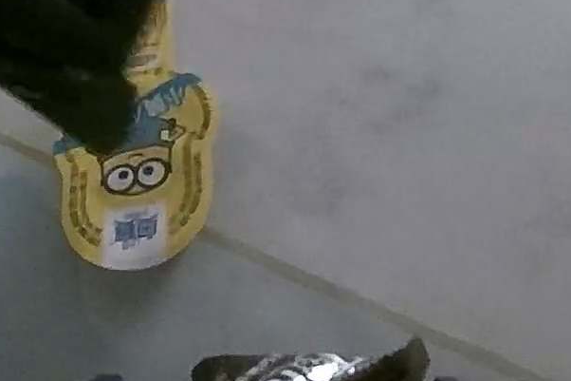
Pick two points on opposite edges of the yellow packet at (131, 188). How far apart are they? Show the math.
True size: about 5.4 cm
Edges: (65, 232), (214, 134)
Size in the image = sqrt((214 - 65)^2 + (232 - 134)^2) = 178 px
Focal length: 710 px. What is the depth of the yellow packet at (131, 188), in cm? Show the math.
Depth = focal length * true size / size in the image = 710 * 5.4 / 178 = 21.5 cm
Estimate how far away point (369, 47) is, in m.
0.244
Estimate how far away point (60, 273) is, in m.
0.215
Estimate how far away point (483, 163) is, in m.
0.216
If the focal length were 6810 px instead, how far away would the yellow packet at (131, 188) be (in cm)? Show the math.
Depth = focal length * true size / size in the image = 6810 * 5.4 / 178 = 206.6 cm
